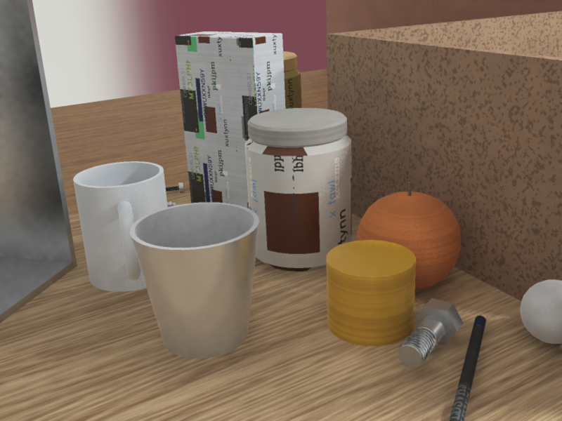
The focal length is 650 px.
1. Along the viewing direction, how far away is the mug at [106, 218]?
roughly 48.1 cm
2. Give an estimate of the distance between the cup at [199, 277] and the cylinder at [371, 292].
roughly 10.7 cm
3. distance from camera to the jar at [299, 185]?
roughly 49.0 cm
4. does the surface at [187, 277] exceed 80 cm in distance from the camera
no
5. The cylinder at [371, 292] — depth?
roughly 40.0 cm
